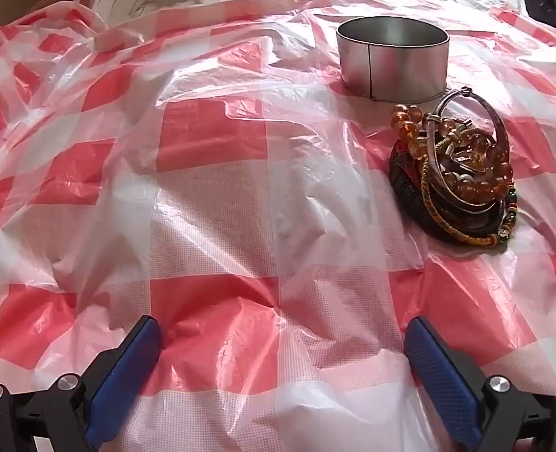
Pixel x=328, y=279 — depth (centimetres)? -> 12.0 centimetres.
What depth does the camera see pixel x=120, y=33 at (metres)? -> 0.381 metres.
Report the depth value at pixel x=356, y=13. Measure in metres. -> 0.356 metres.
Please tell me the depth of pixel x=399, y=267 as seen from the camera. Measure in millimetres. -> 126 millimetres.
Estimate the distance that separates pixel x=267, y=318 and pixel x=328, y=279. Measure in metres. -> 0.029 metres.
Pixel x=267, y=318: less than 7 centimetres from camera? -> No.
